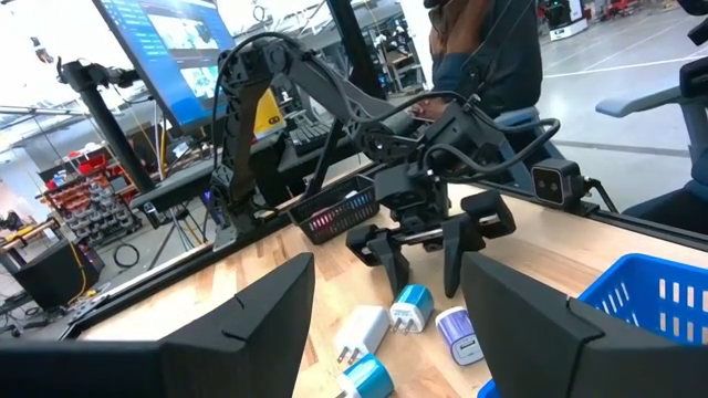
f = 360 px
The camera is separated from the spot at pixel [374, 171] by 78.7 cm.
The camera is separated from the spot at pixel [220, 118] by 67.6 cm.
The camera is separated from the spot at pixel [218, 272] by 66.2 cm.
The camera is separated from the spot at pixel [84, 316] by 68.2 cm.
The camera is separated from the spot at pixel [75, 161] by 375.7 cm.
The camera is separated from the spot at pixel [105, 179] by 388.2 cm.
